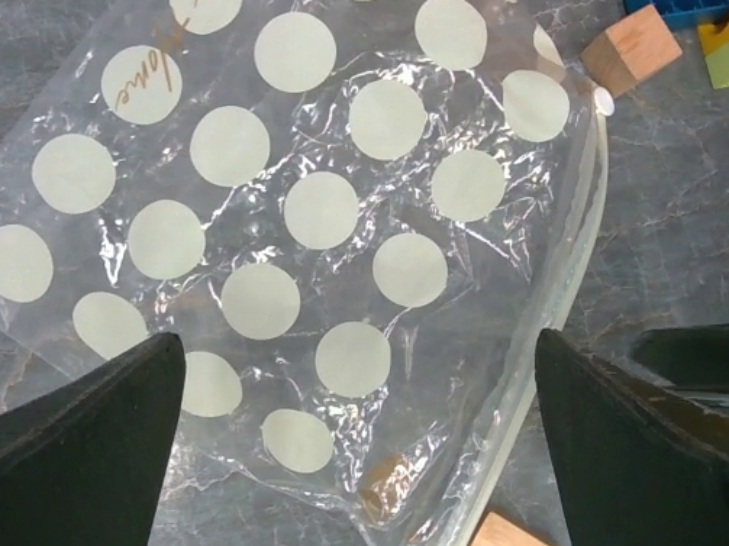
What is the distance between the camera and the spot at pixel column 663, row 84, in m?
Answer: roughly 0.332m
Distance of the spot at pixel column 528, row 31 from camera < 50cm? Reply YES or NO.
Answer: YES
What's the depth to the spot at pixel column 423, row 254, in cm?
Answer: roughly 23.5cm
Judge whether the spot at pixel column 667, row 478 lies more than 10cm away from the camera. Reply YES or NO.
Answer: NO
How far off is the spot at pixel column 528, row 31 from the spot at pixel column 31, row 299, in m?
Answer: roughly 0.212m
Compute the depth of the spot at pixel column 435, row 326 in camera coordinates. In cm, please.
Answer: roughly 23.9cm
